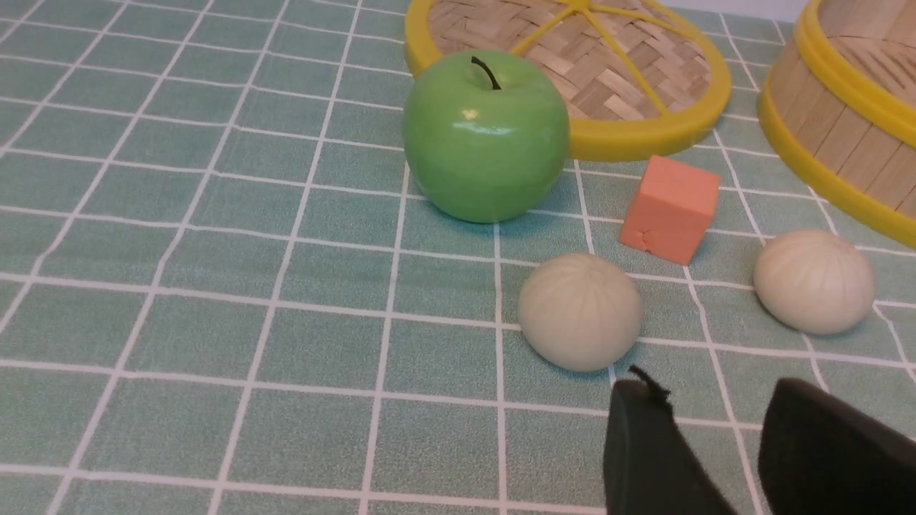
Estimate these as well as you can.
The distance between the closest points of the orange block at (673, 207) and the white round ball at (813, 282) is 1.1 inches.
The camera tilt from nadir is 45 deg.
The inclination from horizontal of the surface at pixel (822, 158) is 88 deg.
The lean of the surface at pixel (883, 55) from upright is 86 deg.
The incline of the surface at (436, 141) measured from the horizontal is 72 deg.
